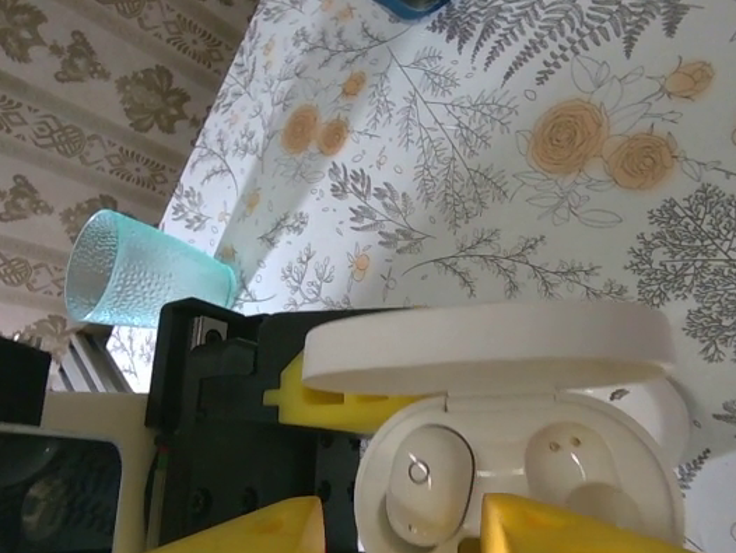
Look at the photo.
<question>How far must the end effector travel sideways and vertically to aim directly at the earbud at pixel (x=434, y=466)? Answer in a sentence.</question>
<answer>The move is 0.006 m to the right and 0.003 m up.</answer>
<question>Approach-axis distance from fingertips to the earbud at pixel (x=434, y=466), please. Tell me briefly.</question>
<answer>0.010 m more.</answer>
